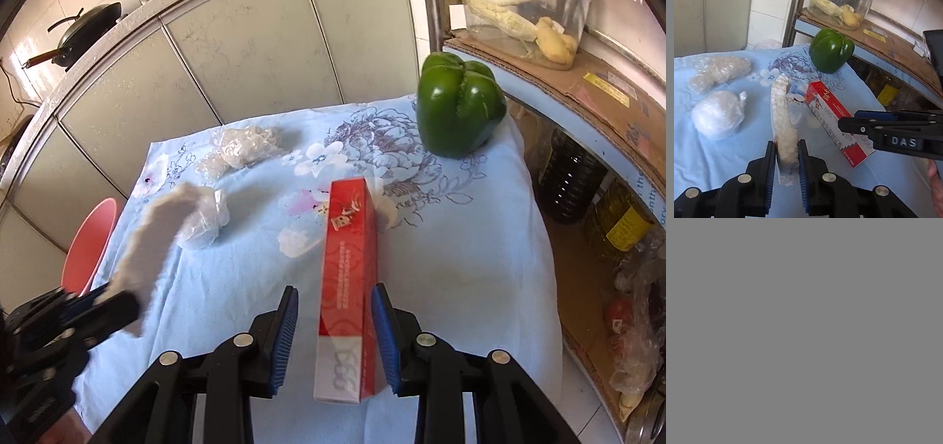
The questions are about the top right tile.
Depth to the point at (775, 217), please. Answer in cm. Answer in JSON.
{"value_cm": 15.6}
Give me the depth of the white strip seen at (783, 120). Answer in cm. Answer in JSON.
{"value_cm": 12.3}
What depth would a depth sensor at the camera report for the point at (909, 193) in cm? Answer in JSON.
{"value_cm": 21.6}
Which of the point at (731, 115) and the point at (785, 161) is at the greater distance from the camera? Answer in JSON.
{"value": "point at (731, 115)"}
